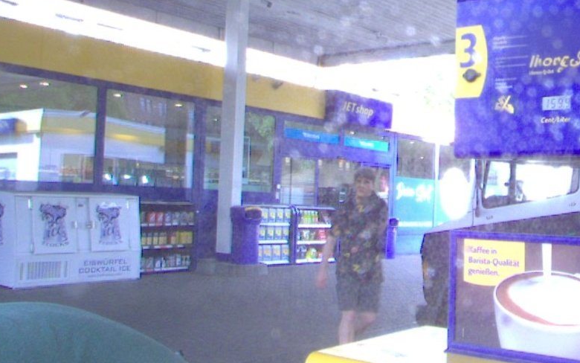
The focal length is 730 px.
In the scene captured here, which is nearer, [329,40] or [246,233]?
[246,233]

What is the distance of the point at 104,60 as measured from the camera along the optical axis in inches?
475

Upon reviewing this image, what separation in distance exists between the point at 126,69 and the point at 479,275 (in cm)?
795

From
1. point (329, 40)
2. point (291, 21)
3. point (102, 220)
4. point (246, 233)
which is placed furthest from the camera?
point (329, 40)

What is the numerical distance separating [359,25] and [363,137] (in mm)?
5172

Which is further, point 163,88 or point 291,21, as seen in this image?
point 291,21

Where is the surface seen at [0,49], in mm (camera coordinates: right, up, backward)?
(-3830, 1725, -10980)

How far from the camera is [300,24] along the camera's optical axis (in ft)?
48.5

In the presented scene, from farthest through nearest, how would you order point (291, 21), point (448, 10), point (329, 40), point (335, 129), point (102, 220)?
point (335, 129), point (329, 40), point (291, 21), point (102, 220), point (448, 10)

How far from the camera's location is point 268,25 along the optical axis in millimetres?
15124

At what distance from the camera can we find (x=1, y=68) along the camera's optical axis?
11.1m

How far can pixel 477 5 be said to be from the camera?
139 cm

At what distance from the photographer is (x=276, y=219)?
14.1 m

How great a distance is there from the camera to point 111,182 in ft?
42.3

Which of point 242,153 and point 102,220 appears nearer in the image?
point 102,220

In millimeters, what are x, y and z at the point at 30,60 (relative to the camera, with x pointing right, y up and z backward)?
(-3536, 1641, -11273)

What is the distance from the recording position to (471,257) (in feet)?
19.8

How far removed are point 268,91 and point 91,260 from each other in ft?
16.2

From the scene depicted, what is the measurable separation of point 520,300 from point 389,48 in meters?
11.3

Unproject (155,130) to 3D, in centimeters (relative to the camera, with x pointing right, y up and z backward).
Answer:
(-317, 120, -1888)

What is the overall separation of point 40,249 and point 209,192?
12.2 ft

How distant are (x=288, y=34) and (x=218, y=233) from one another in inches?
192

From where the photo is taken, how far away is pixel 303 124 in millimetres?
16710
